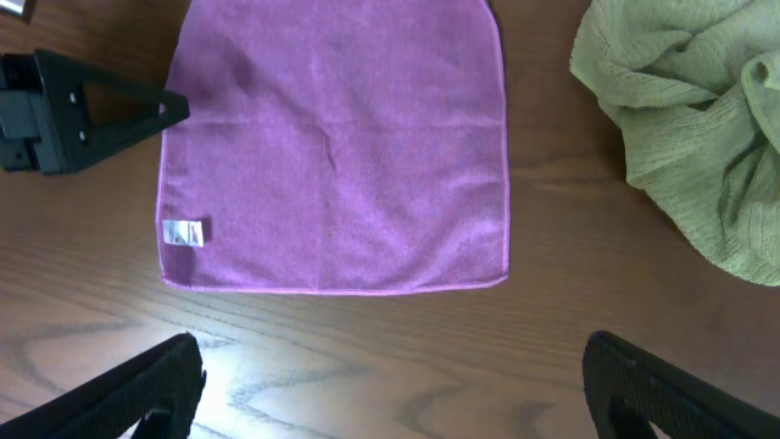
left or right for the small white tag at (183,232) From what I can see, left.
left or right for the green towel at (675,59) From what I can see, right.
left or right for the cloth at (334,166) From what I can see, left.
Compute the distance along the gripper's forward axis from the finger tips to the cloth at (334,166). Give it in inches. Approx. 10 inches.
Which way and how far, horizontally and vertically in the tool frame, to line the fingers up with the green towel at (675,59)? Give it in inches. Shift 9 inches right and 2 inches up.
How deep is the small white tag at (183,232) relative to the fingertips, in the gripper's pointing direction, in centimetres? It's 22 centimetres.
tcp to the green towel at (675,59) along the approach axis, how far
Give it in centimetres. That'd be 28 centimetres.
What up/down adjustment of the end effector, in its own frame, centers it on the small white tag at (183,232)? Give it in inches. Move 3 inches down.
